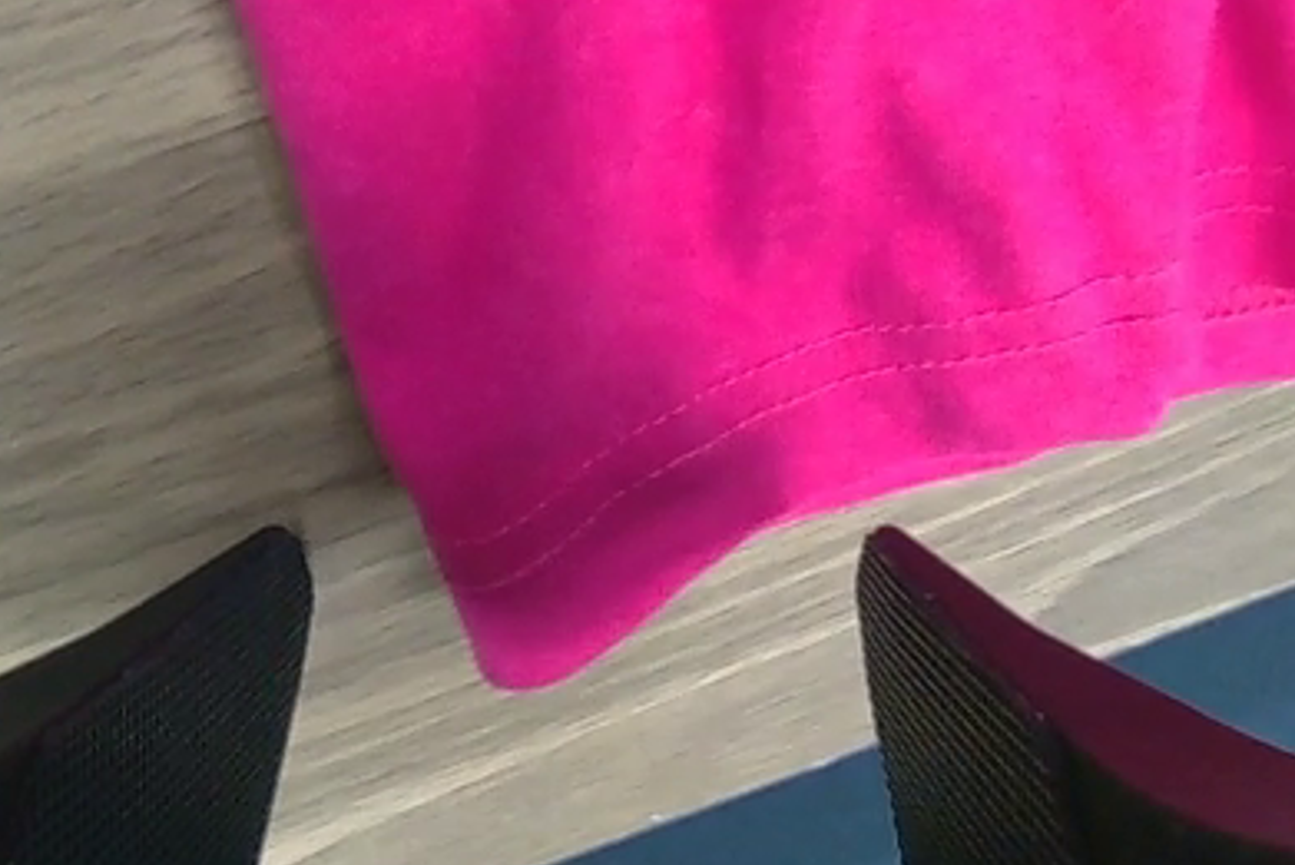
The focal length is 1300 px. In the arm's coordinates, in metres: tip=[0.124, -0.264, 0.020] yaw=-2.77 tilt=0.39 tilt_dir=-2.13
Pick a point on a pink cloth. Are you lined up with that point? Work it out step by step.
Pink cloth: at (866, 41)
Spot straight below the gripper: (578, 541)
Offset right in the picture ≈ 0.030 m
Offset up in the picture ≈ 0.056 m
Picture right, in the arm's axes = (cos(yaw), sin(yaw)) = (cos(-2.77), sin(-2.77)) = (-0.932, -0.363)
Picture up, in the arm's axes = (-sin(yaw), cos(yaw)) = (0.363, -0.932)
Move = offset right × picture right + offset up × picture up = 0.030 × (-0.932, -0.363) + 0.056 × (0.363, -0.932) = (-0.008, -0.063) m
New position = tip + move = (0.124, -0.264) + (-0.008, -0.063) = (0.116, -0.327) m
Length of the move = √((-0.008)² + (-0.063)²) = 0.064 m
Lined up (within 0.02 m)? 0.064 ≥ 0.02, so no
